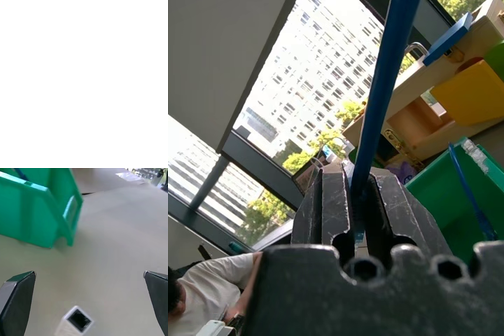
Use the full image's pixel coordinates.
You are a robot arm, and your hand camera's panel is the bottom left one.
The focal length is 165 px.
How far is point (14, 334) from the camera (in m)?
0.070
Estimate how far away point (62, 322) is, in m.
0.127
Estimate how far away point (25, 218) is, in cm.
17.4
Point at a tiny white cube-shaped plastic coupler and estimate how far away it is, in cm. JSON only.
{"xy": [74, 327], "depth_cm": 12.2}
